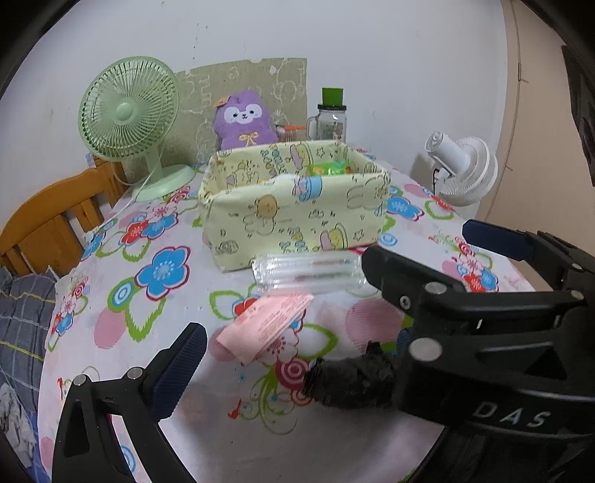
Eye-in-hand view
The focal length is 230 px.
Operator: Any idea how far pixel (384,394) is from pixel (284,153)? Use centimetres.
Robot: 32.0
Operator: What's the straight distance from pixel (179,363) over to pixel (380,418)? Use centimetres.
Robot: 14.7
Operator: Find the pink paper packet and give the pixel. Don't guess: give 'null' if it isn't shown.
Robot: (266,325)
